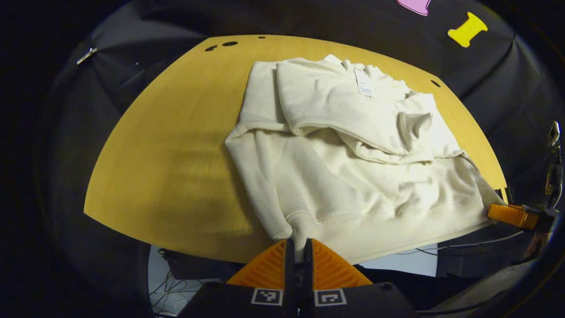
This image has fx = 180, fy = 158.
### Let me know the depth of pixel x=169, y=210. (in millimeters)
178 millimeters

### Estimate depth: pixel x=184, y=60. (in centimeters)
39.4 centimeters

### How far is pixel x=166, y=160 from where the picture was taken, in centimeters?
21.5 centimeters

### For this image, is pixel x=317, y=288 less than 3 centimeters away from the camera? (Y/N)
N

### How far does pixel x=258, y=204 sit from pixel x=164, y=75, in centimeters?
45.9 centimeters

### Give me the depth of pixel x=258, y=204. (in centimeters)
16.2 centimeters

